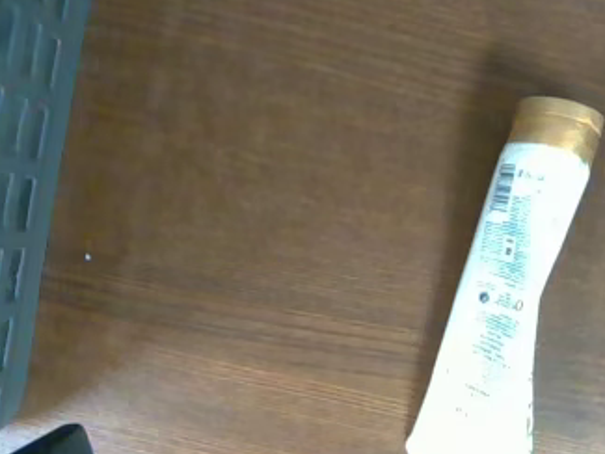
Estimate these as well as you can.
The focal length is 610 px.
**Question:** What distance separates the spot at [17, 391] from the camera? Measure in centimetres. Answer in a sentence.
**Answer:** The z-distance from the camera to the spot at [17, 391] is 36.5 centimetres.

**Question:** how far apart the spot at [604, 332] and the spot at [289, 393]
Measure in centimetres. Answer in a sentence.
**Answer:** The estimated distance from the spot at [289, 393] to the spot at [604, 332] is 18.9 centimetres.

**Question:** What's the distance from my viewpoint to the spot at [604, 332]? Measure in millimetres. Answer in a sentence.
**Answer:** The spot at [604, 332] appears at a camera distance of 333 millimetres.

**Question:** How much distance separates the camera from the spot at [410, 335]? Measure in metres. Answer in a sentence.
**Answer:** The distance between the lens and the spot at [410, 335] is 0.348 metres.

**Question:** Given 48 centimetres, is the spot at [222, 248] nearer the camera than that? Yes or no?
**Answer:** Yes.

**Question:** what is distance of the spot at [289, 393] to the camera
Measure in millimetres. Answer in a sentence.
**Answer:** The estimated depth of the spot at [289, 393] from the camera is 357 millimetres.

